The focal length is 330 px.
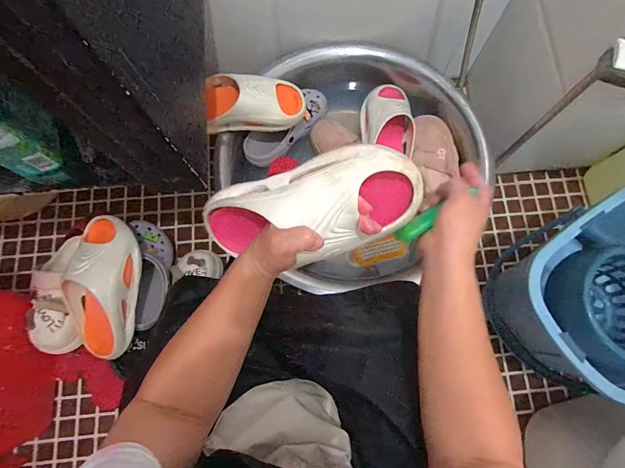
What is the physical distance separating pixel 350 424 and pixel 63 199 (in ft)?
2.994

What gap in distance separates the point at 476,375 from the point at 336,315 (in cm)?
19.3

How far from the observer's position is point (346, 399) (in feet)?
1.346

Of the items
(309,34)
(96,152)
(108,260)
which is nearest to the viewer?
(96,152)

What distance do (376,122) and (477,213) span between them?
471mm

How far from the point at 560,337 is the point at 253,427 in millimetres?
472

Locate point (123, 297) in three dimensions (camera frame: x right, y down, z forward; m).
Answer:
(-0.356, 0.122, 0.623)

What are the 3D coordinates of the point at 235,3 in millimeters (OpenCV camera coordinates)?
(-154, -465, 695)

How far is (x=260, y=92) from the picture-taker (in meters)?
0.689

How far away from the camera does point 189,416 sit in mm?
323

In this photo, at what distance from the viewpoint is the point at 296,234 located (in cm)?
30.6

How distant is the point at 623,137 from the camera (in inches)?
28.38

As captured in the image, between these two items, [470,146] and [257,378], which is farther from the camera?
[470,146]

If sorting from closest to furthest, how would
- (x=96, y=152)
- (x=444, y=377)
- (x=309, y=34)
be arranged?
(x=444, y=377) < (x=96, y=152) < (x=309, y=34)

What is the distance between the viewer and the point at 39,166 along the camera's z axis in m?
0.457

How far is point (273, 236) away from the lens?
0.315m

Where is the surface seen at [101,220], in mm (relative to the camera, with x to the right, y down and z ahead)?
(-404, -24, 645)

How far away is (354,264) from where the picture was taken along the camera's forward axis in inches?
29.18

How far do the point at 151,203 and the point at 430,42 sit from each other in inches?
32.05

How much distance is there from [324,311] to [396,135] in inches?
21.21

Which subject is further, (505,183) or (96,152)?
(505,183)

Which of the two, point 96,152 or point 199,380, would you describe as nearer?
point 199,380

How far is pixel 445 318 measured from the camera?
325 mm
